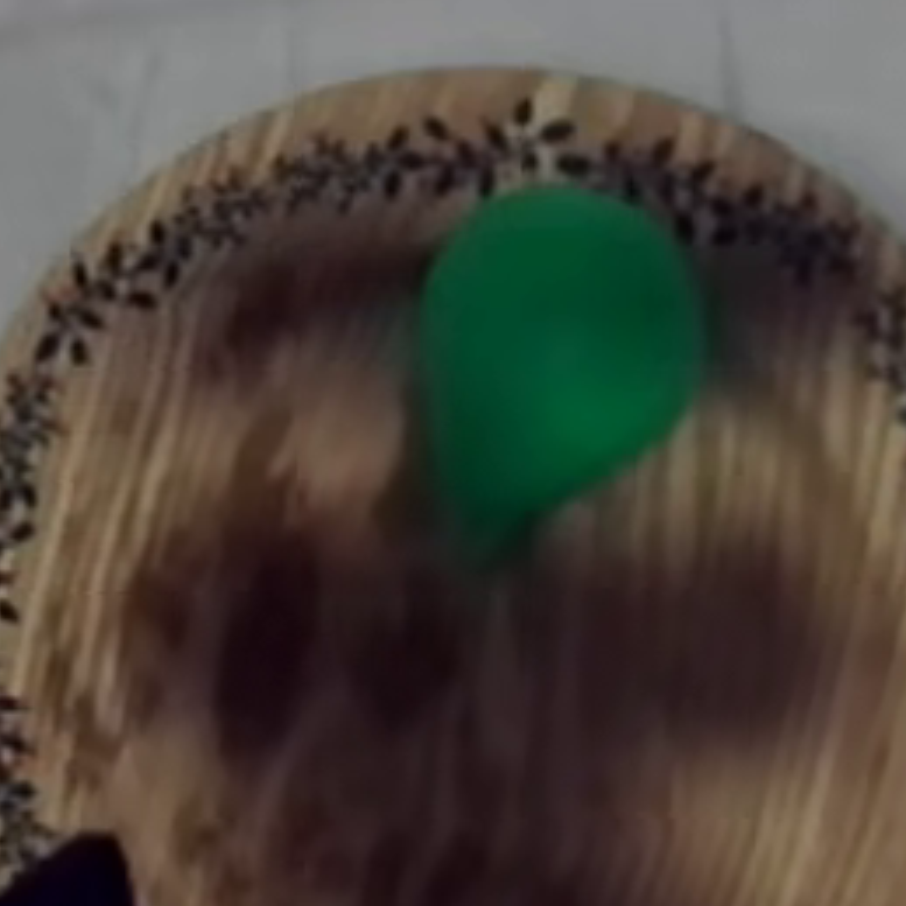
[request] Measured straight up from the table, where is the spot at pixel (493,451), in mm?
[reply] About 44 mm.
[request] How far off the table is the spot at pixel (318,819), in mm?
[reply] About 0 mm.
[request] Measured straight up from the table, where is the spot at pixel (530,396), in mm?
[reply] About 54 mm.
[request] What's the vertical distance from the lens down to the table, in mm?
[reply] About 337 mm.
